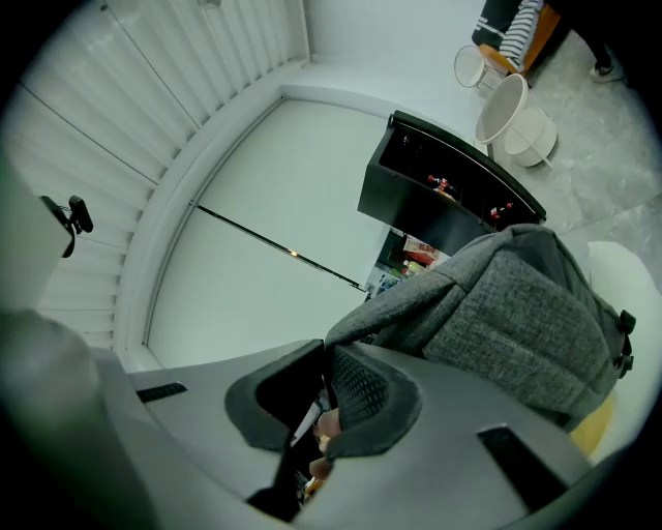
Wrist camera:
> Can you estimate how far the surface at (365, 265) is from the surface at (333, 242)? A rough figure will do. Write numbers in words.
two hundred seventy-seven millimetres
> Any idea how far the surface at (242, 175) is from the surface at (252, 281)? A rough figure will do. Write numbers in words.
one thousand six millimetres
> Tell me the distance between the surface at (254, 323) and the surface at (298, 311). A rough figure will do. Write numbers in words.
three hundred forty-seven millimetres
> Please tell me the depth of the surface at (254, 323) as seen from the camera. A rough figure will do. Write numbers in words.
one thousand thirty-one millimetres
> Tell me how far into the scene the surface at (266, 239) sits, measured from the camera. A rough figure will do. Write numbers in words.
one thousand one hundred thirty-five millimetres
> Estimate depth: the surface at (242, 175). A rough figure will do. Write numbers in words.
one thousand two hundred fifty-four millimetres
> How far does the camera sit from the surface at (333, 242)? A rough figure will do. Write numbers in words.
one thousand one hundred two millimetres
